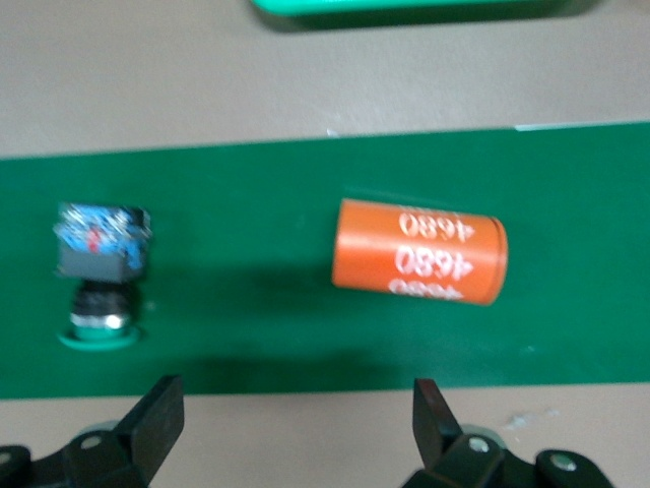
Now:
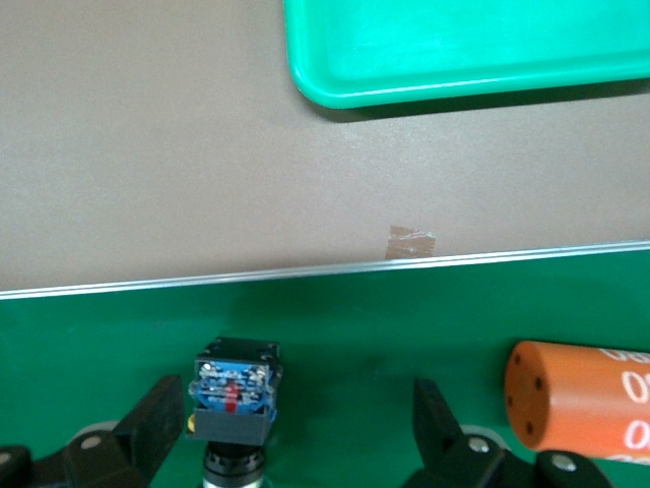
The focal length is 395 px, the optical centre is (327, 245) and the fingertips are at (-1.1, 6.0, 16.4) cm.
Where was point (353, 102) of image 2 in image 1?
[294, 7]
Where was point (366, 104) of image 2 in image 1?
[303, 10]
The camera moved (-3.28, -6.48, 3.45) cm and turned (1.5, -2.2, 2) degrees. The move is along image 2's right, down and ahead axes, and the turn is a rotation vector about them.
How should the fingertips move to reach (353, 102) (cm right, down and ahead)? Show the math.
Match in image 1: (294, 7)
Lens distortion: small
Corrected for the turn = (294, 7) rotated by (-1.5, 2.2, -2) degrees = (302, 23)
Disparity in y = 23 - 102 = -79 px
Pixels from centre = 23 - 245 = -222 px
Depth = (focal length * move down - pixels from centre * move ahead) / disparity = (395 * (-6.48) - (-222) * 3.45) / (-79) = (-2559.6 - (-765.9)) / (-79) = -1793.7 / (-79) = 22.7 cm
Right of the camera = (x - centre x) * depth / focal length = (353 - 327) * 22.7 / 395 = 1.5 cm
Down from the camera = (y - centre y) * depth / focal length = (102 - 245) * 22.7 / 395 = -8.2 cm
From the fingertips = (right, down, depth) - fingertips = (1.5, -8.2, 22.7) - (-1.1, 6.0, 16.4) = (2.6, -14.2, 6.3) cm
Between the fingers? no
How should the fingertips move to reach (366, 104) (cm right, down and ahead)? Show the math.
Match in image 1: (303, 10)
Lens distortion: small
Corrected for the turn = (303, 10) rotated by (-1.5, 2.2, -2) degrees = (311, 25)
Disparity in y = 25 - 104 = -79 px
Pixels from centre = 25 - 245 = -220 px
Depth = (focal length * move down - pixels from centre * move ahead) / disparity = (395 * (-6.48) - (-220) * 3.45) / (-79) = (-2559.6 - (-759)) / (-79) = -1800.6 / (-79) = 22.8 cm
Right of the camera = (x - centre x) * depth / focal length = (366 - 327) * 22.8 / 395 = 2.3 cm
Down from the camera = (y - centre y) * depth / focal length = (104 - 245) * 22.8 / 395 = -8.1 cm
From the fingertips = (right, down, depth) - fingertips = (2.3, -8.1, 22.8) - (-1.1, 6.0, 16.4) = (3.4, -14.1, 6.4) cm
Between the fingers? no
